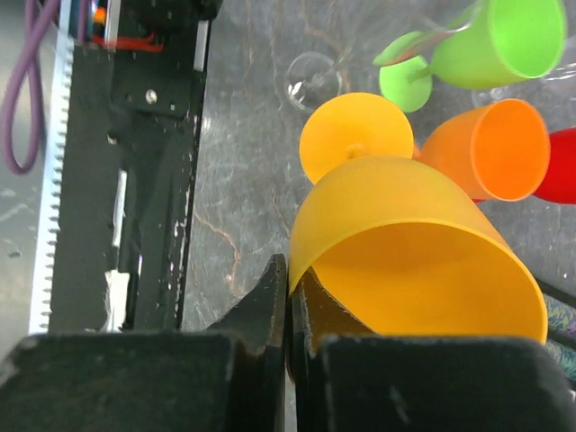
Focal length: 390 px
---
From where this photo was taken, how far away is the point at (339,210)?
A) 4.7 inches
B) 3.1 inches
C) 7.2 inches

A

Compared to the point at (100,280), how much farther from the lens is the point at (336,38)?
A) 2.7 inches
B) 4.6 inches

A

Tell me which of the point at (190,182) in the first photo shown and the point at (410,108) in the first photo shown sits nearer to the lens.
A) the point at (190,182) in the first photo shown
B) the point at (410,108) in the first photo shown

A

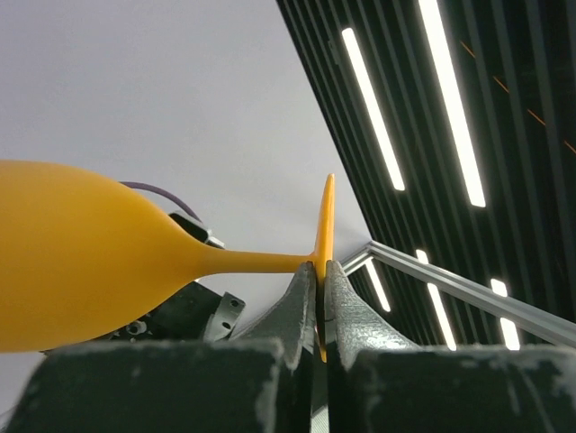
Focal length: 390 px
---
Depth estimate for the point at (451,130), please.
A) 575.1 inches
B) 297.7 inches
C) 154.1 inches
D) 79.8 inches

D

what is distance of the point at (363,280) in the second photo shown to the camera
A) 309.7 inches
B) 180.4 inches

B

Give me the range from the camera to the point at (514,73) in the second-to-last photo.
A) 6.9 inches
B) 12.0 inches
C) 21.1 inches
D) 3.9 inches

B

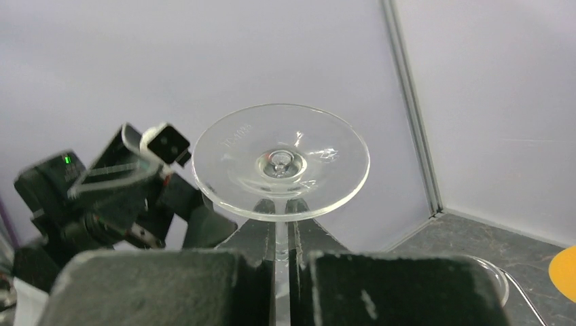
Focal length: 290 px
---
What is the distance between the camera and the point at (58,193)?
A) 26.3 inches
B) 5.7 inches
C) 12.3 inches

C

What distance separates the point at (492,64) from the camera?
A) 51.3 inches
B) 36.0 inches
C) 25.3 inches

C

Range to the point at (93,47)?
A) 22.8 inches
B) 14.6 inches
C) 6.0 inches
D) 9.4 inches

A

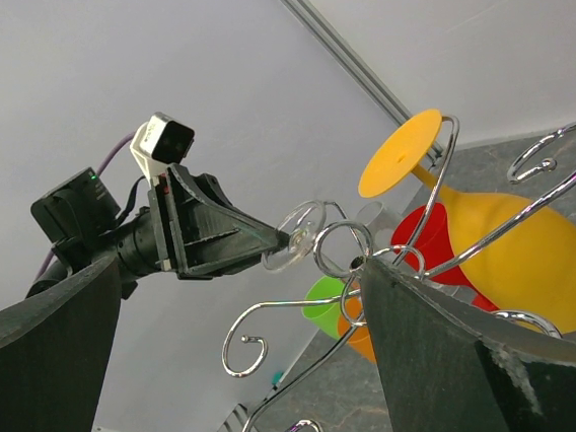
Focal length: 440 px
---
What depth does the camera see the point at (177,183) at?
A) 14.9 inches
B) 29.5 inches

A

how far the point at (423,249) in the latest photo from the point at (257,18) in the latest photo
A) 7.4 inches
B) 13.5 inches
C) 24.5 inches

C

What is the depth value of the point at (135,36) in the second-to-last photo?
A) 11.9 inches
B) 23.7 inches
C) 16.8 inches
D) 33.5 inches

B

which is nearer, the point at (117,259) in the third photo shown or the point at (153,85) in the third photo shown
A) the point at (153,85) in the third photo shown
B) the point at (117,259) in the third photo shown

B

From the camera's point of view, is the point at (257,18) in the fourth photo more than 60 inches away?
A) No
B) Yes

A

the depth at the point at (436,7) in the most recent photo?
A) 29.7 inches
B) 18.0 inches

A

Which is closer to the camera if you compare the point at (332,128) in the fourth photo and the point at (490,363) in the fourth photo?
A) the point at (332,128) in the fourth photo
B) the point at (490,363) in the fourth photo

B

